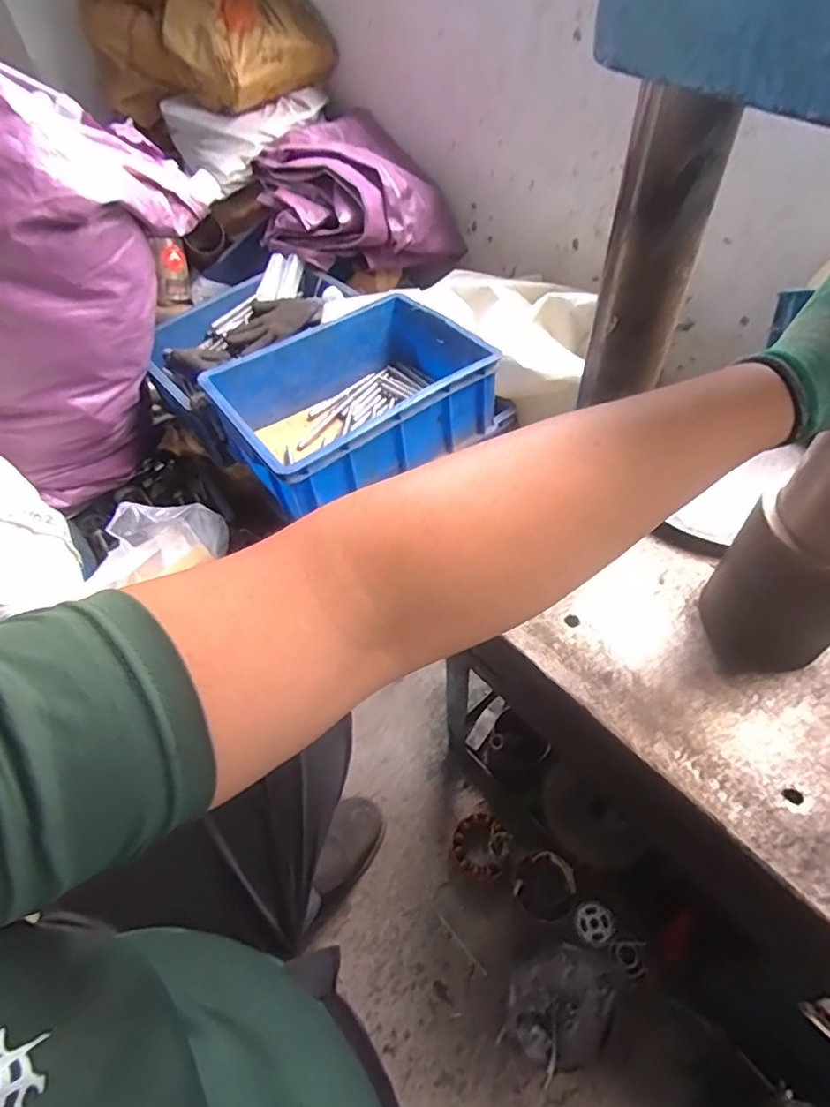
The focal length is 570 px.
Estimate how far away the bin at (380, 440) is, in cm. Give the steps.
Opposite edges: (234, 451), (485, 343)
Real size ≈ 44.7 cm
Apparent size = √((485 - 234)² + (451 - 343)²) = 273 px
Depth = focal length · real size / apparent size = 570 · 44.7 / 273 = 93.3 cm
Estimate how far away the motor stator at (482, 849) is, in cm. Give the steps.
Opposite edges: (482, 811), (482, 879)
Real size ≈ 9.9 cm
Apparent size = 879 - 811 = 68 px
Depth = focal length · real size / apparent size = 570 · 9.9 / 68 = 83.0 cm
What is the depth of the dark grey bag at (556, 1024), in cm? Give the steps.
Opposite edges: (547, 949), (546, 1087)
Real size ≈ 17.0 cm
Apparent size = √((547 - 546)² + (1087 - 949)²) = 138 px
Depth = focal length · real size / apparent size = 570 · 17.0 / 138 = 70.2 cm
